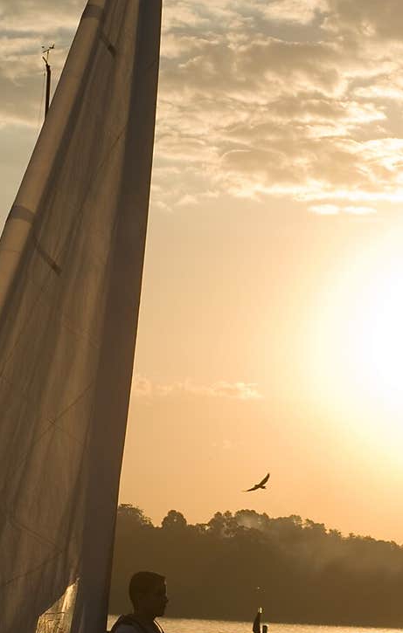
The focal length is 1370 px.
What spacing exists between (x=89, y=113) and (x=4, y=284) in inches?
69.0

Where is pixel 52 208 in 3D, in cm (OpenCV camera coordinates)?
(-129, -94, 1210)

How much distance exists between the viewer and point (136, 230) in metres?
12.2

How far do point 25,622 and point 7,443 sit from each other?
1.50m

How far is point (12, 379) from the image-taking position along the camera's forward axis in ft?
38.1

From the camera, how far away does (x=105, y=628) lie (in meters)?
11.2

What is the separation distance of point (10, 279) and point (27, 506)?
76.8 inches

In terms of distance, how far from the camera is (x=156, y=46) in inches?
500

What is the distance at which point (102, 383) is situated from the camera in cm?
1173

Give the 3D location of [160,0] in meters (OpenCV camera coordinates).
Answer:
(-0.37, -2.88, 12.81)

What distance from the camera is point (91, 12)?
12508 mm

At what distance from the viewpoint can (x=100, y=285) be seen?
473 inches

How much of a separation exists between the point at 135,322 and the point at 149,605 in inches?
96.9

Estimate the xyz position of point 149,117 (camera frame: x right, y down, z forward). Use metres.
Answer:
(-0.46, -1.80, 12.59)

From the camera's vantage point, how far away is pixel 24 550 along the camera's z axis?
11.4m

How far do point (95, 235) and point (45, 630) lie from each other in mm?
3453

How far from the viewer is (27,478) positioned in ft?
37.7

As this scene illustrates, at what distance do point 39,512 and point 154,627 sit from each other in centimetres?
138
